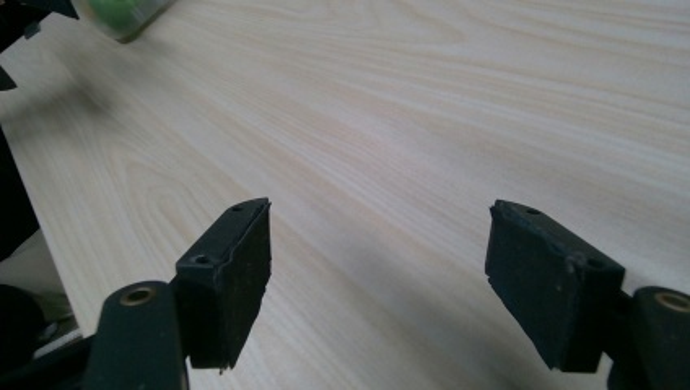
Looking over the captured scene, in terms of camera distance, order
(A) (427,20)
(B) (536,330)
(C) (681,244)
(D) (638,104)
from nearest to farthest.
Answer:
(B) (536,330) → (C) (681,244) → (D) (638,104) → (A) (427,20)

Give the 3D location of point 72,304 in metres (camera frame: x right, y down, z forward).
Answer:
(-0.147, 0.059, 0.190)

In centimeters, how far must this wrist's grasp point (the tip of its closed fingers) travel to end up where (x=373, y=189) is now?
4.5

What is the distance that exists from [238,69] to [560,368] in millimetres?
246

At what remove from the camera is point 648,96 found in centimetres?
13.2

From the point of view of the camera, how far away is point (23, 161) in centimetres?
30.0

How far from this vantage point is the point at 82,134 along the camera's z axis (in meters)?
0.29

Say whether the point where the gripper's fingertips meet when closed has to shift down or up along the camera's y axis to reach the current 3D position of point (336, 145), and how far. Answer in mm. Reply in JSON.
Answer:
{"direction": "up", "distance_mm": 31}

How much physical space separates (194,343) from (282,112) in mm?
157

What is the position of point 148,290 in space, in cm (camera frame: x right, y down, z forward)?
(-3.7, 1.8, 6.6)

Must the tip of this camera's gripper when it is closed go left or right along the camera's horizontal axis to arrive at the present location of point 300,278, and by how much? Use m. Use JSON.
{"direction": "left", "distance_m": 0.027}

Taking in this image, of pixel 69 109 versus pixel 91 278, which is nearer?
pixel 91 278

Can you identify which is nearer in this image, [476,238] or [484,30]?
[476,238]

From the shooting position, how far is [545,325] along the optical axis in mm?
74

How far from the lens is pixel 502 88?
15.8 cm

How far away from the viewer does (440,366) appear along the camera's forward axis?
0.11 metres

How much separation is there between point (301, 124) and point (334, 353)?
0.12m

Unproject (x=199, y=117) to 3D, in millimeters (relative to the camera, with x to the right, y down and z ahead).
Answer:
(-97, -51, 235)

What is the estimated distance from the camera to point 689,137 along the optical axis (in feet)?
0.39

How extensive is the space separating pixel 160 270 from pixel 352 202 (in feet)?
0.34

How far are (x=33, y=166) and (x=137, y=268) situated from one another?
0.19 metres

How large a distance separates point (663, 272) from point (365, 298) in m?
0.09

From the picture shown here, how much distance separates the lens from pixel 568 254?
0.224 feet

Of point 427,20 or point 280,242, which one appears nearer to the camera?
point 280,242

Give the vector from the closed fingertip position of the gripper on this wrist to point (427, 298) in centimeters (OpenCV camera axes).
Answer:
(2.0, 3.0, 1.3)

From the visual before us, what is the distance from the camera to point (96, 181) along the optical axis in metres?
0.24

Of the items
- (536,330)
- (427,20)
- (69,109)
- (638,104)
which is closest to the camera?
(536,330)
